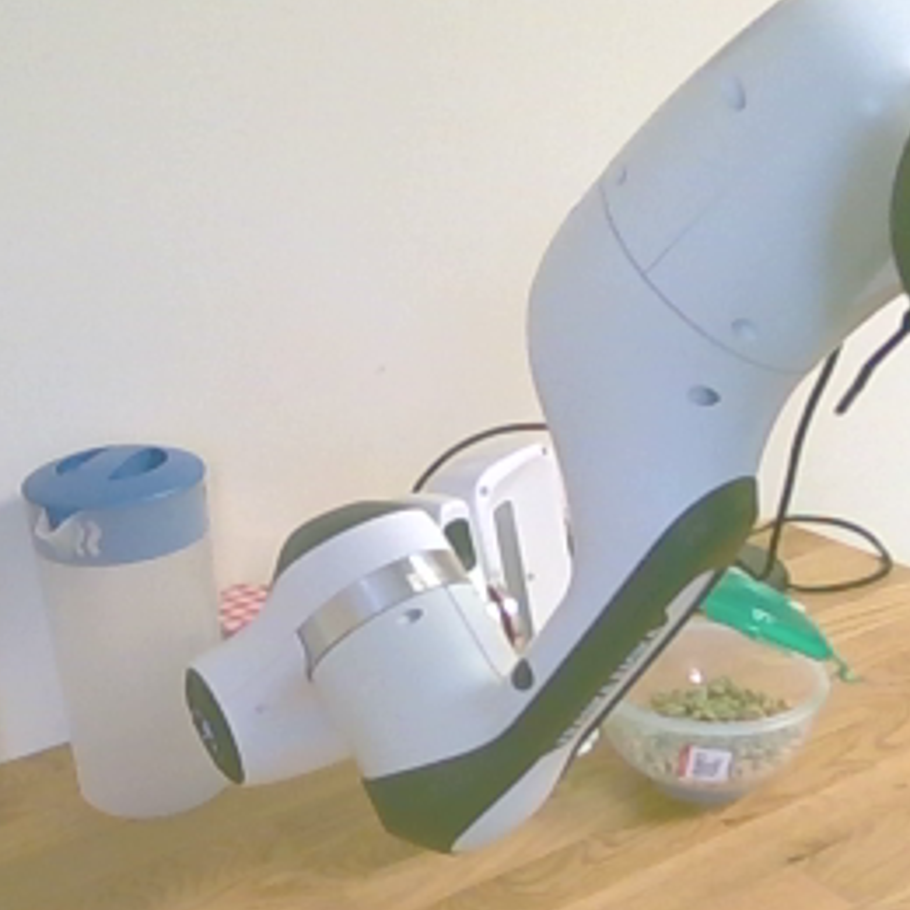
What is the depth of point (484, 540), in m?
0.80
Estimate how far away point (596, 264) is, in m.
0.50
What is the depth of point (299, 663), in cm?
68.8
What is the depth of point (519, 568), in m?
0.83
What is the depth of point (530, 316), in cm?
54.1
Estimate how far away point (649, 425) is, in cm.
51.3
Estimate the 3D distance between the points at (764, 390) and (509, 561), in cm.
33.0
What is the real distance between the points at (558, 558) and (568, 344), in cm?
33.8
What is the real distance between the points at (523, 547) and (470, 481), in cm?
5.8
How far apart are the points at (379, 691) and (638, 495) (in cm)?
18.0
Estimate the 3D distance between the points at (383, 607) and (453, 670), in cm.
4.5
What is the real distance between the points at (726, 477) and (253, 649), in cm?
27.0
